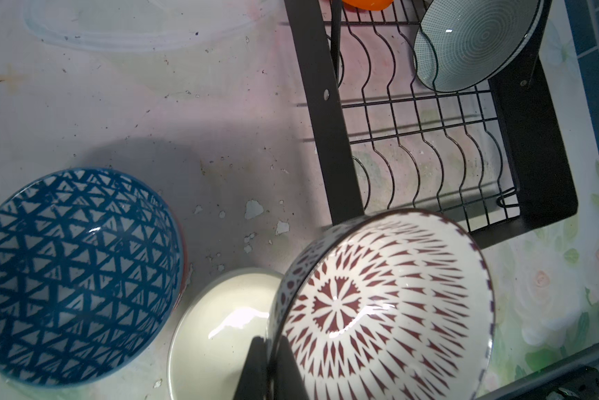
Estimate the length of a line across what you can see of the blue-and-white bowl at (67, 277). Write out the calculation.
True span ≈ 11.5 cm
Edge pixels: (29, 184), (115, 371)
Span in the image = sqrt((115 - 29)^2 + (371 - 184)^2) = 206 px
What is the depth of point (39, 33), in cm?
20.4
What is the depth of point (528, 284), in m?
0.332
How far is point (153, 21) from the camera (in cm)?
23.0
